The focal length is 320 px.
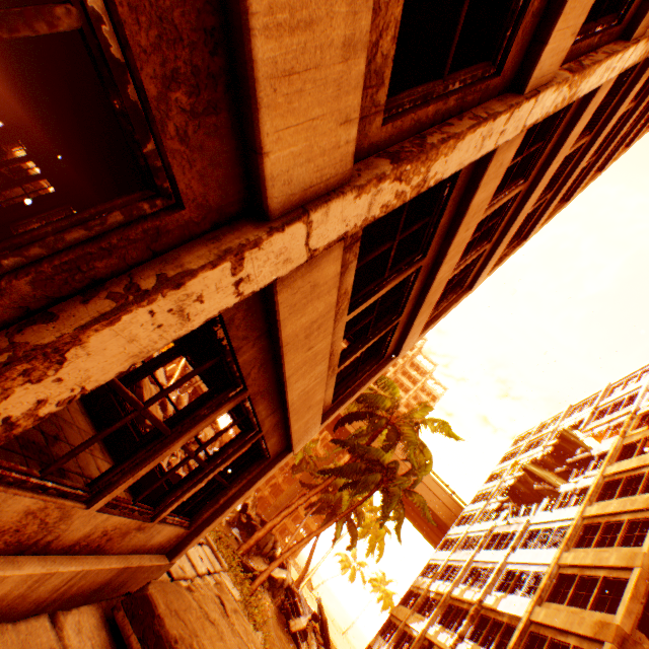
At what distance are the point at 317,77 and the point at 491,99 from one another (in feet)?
7.84

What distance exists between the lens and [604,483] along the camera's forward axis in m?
18.2

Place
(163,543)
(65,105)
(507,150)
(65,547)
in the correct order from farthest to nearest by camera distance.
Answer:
(65,105)
(163,543)
(507,150)
(65,547)

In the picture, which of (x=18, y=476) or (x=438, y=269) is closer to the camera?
(x=18, y=476)

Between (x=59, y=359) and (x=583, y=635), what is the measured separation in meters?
18.9

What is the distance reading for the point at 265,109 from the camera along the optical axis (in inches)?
54.7

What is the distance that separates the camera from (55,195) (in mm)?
9484

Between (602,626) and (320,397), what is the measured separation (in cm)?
1545

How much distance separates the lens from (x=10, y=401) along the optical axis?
1.35 m

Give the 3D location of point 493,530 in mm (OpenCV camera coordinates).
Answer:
(13235, 16177, 25438)

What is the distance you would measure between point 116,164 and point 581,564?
2231cm

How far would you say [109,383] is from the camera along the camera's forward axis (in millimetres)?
2051

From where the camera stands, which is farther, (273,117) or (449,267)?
(449,267)

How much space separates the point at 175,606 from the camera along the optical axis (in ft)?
12.4

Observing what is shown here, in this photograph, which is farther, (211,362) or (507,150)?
(507,150)

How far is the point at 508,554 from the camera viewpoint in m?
20.5

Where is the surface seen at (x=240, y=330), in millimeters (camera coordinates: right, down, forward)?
(-656, 44, 2543)

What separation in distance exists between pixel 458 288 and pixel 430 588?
29.7 meters

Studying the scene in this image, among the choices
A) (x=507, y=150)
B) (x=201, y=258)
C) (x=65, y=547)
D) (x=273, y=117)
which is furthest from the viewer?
(x=507, y=150)

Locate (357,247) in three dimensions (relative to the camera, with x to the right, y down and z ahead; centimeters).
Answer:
(31, -71, 301)

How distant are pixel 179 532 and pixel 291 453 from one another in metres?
2.06

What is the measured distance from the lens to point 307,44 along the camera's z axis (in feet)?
4.40

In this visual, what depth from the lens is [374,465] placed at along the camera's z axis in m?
15.6
